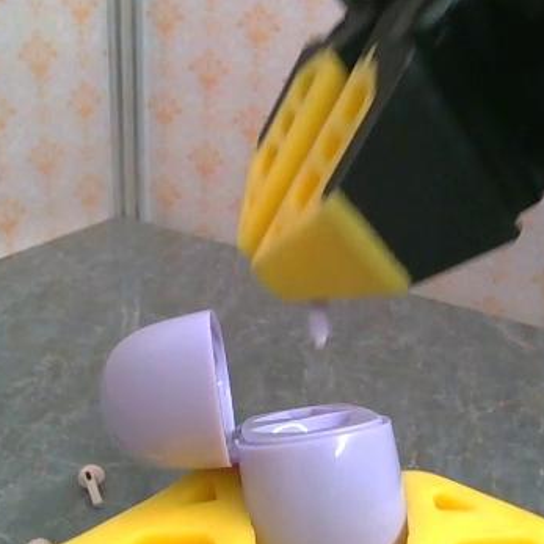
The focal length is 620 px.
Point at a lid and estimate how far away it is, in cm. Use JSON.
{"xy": [166, 388], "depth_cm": 7.4}
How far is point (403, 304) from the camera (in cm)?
72.2
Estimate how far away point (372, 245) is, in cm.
14.9
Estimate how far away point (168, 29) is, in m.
0.829
